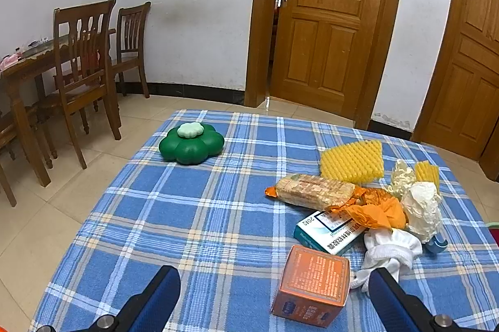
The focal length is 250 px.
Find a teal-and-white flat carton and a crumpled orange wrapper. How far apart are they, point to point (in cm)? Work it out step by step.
Teal-and-white flat carton: at (328, 231), depth: about 24.2 cm
Crumpled orange wrapper: at (377, 211), depth: about 23.5 cm
Difference in the image plane: about 5.3 cm
Depth difference = 24.2 - 23.5 = 0.7 cm
Distance = sqrt(difference in the image plane^2 + depth difference^2) = sqrt(5.3^2 + 0.7^2) = 5.3 cm
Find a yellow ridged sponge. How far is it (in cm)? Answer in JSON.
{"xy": [352, 162], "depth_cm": 29.1}
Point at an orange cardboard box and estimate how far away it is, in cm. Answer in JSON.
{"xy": [311, 287], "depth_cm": 16.8}
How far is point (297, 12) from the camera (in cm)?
160.4
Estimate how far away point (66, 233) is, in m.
0.863
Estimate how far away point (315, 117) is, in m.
1.899
